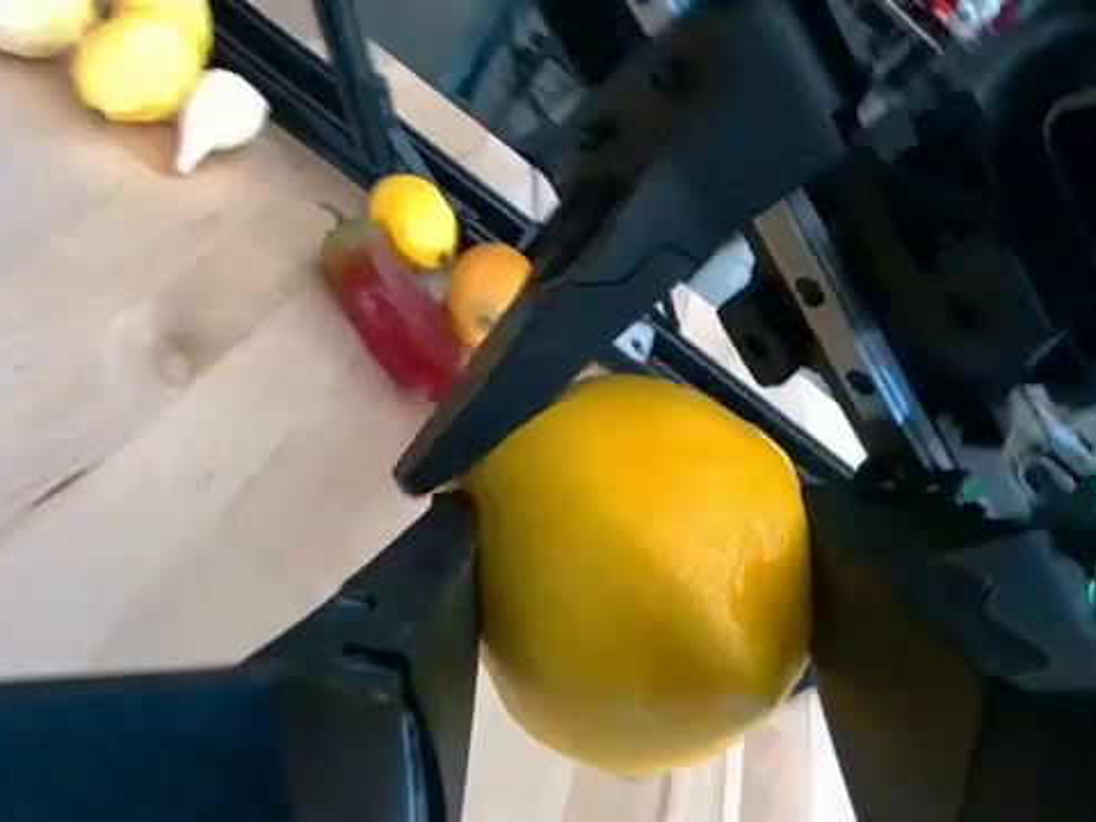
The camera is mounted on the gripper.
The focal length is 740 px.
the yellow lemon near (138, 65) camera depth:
15.2 inches
